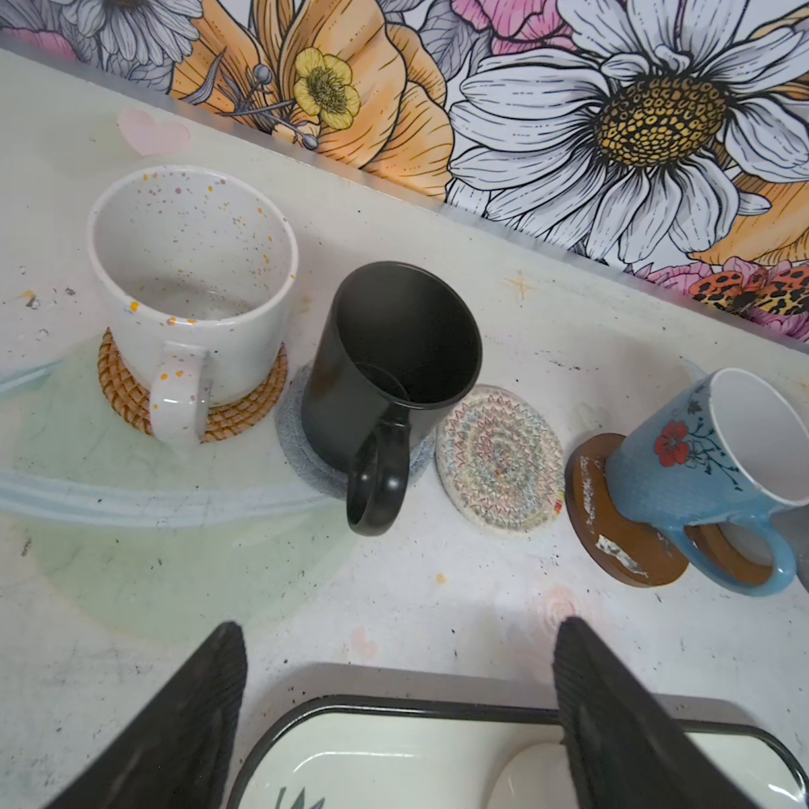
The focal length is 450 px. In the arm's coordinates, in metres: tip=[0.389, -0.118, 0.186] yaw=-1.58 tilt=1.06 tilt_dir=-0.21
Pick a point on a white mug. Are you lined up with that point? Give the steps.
White mug: at (193, 251)
Where the gripper would land if lowered straight down: (285, 676)
Offset right in the image ≈ -0.086 m
Offset up in the image ≈ 0.198 m
Image right, in the arm's axes = (cos(yaw), sin(yaw)) = (cos(-1.58), sin(-1.58)) = (-0.009, -1.000)
Image up, in the arm's axes = (-sin(yaw), cos(yaw)) = (1.000, -0.009)
Move = offset right × image right + offset up × image up = -0.086 × (-0.009, -1.000) + 0.198 × (1.000, -0.009) = (0.199, 0.084) m
New position = tip + move = (0.389, -0.118) + (0.199, 0.084) = (0.588, -0.034) m
Length of the move = √(0.199² + 0.084²) = 0.216 m
Lined up (within 0.02 m)? 0.216 ≥ 0.02, so no
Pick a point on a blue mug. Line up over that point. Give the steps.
Blue mug: at (718, 462)
Where the gripper would land if lowered straight down: (285, 676)
Offset right in the image ≈ 0.212 m
Offset up in the image ≈ 0.095 m
Image right, in the arm's axes = (cos(yaw), sin(yaw)) = (cos(-1.58), sin(-1.58)) = (-0.009, -1.000)
Image up, in the arm's axes = (-sin(yaw), cos(yaw)) = (1.000, -0.009)
Move = offset right × image right + offset up × image up = 0.212 × (-0.009, -1.000) + 0.095 × (1.000, -0.009) = (0.093, -0.213) m
New position = tip + move = (0.389, -0.118) + (0.093, -0.213) = (0.482, -0.331) m
Length of the move = √(0.093² + (-0.213)²) = 0.232 m
Lined up before moving (within 0.02 m)? 0.232 ≥ 0.02, so no
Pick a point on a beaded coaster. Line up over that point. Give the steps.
Beaded coaster: at (498, 445)
Where the gripper would land if lowered straight down: (285, 676)
Offset right in the image ≈ 0.135 m
Offset up in the image ≈ 0.137 m
Image right, in the arm's axes = (cos(yaw), sin(yaw)) = (cos(-1.58), sin(-1.58)) = (-0.009, -1.000)
Image up, in the arm's axes = (-sin(yaw), cos(yaw)) = (1.000, -0.009)
Move = offset right × image right + offset up × image up = 0.135 × (-0.009, -1.000) + 0.137 × (1.000, -0.009) = (0.136, -0.136) m
New position = tip + move = (0.389, -0.118) + (0.136, -0.136) = (0.525, -0.254) m
Length of the move = √(0.136² + (-0.136)²) = 0.192 m
Lined up before moving (within 0.02 m)? 0.192 ≥ 0.02, so no
